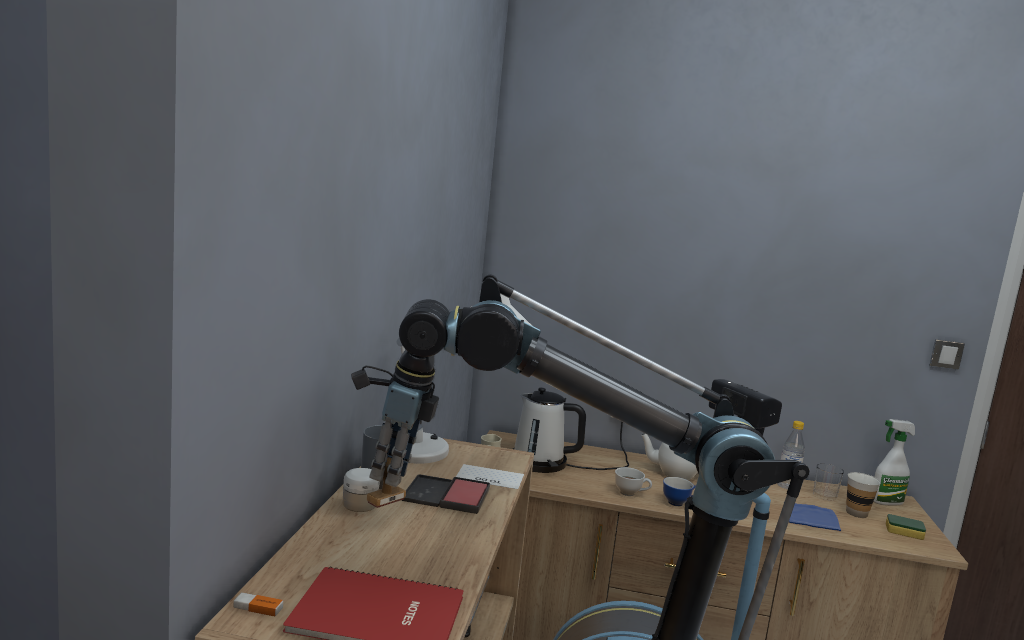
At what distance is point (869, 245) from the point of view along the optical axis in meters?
2.370

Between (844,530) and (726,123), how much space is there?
1.252m

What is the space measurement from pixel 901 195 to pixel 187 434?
217.4 centimetres

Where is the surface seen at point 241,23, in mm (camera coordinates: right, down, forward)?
(-321, -352, 911)

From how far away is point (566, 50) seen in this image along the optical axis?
2.414 m

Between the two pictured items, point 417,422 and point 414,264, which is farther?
point 414,264

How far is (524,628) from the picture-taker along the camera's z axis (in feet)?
7.604

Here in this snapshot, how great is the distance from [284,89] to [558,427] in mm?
1536

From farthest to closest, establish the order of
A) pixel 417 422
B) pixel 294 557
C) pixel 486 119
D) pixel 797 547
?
pixel 486 119 → pixel 797 547 → pixel 417 422 → pixel 294 557

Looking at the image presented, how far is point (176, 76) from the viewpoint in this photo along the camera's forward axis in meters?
0.802

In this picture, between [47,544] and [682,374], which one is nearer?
[47,544]

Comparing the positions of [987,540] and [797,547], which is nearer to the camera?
[797,547]

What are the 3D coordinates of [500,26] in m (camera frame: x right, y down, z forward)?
(-0.035, -0.899, 2.349)

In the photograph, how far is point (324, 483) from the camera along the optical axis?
1.387 m

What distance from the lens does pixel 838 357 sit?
8.030ft

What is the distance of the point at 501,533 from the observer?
1311 mm

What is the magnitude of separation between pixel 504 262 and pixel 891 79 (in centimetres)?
129.8

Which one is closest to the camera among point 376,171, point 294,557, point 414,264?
point 294,557

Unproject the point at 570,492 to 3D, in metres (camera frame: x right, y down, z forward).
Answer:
(0.170, 0.502, 2.230)

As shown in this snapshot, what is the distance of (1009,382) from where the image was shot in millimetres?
2390

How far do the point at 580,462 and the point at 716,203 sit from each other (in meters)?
0.931

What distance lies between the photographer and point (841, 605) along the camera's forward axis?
2139 millimetres

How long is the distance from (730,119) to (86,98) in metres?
1.956
